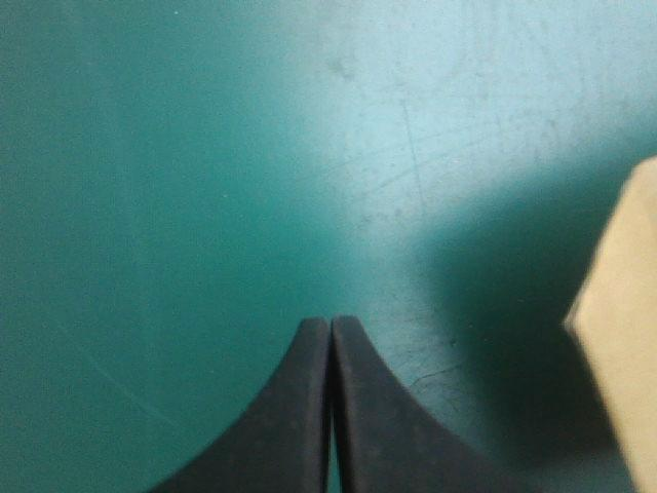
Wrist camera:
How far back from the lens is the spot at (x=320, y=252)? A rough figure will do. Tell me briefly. Looks like 27 centimetres.
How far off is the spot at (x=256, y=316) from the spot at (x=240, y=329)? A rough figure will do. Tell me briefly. Roughly 1 centimetre in a straight line.
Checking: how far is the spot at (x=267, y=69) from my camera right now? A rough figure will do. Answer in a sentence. The camera is 27 centimetres from the spot at (x=267, y=69).
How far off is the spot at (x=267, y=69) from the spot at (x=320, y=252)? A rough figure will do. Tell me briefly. ~10 centimetres
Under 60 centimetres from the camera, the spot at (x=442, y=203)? yes
